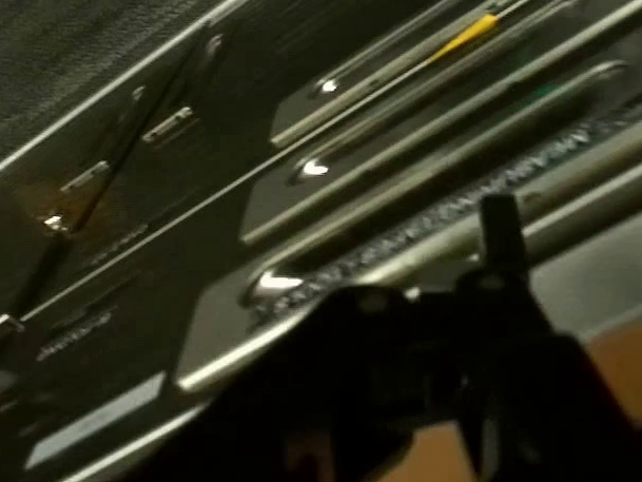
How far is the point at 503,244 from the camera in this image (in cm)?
14.0

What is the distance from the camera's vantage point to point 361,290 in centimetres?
12.3

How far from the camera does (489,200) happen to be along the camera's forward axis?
157mm

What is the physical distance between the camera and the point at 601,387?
3.52 inches

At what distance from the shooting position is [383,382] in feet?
0.380
